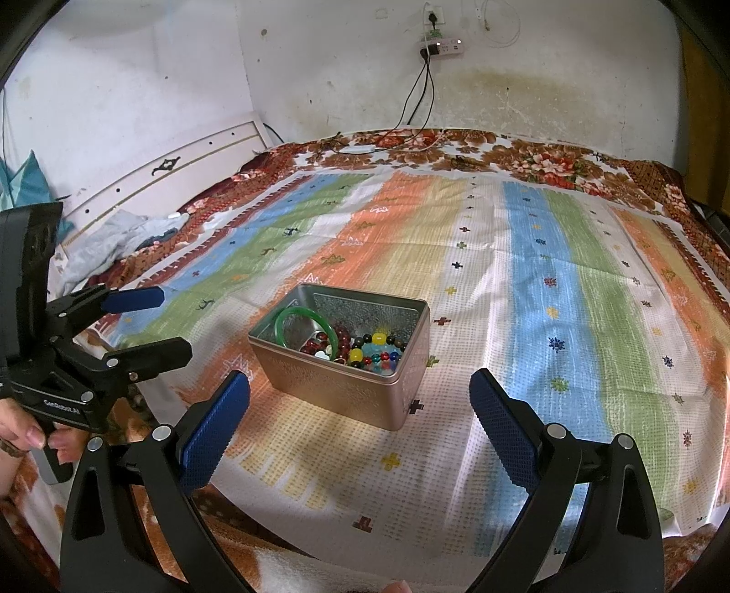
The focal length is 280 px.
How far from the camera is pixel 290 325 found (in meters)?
0.29

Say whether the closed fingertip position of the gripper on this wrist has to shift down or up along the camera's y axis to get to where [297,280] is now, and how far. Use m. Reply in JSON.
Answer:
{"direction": "up", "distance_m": 0.064}

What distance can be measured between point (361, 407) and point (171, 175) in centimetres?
116.1

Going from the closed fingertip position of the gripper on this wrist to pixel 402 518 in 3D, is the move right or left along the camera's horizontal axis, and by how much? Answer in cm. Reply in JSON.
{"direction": "right", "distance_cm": 2.6}

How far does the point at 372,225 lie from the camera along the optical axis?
53.3 centimetres

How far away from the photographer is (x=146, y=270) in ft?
1.71

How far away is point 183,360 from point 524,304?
14.00 inches

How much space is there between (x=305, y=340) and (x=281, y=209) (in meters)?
0.49

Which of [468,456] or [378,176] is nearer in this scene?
[468,456]

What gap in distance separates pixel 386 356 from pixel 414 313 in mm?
56

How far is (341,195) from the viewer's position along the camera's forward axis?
2.273 ft

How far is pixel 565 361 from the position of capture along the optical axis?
0.787ft

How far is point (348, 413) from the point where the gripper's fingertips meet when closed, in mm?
115

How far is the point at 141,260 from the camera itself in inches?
22.21

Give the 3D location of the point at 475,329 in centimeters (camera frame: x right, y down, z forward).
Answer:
(12.4, 3.4, 29.4)

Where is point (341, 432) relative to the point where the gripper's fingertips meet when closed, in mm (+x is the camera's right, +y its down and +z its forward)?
(-20, 77, 91)

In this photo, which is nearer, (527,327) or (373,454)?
(373,454)

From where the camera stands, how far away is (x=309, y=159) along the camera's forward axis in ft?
3.44

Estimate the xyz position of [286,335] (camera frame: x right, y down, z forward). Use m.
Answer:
(-0.080, 0.038, 0.281)

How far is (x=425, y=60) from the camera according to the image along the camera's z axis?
0.79m

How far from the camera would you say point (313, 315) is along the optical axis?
0.30m

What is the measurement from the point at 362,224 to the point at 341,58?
979 millimetres

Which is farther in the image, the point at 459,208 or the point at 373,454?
the point at 459,208

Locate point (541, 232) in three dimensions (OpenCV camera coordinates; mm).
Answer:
(332, -124, 440)

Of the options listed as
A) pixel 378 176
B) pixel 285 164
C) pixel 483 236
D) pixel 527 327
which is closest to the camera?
pixel 527 327

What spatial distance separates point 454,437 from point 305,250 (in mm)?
393

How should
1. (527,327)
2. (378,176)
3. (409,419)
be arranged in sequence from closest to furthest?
(409,419), (527,327), (378,176)
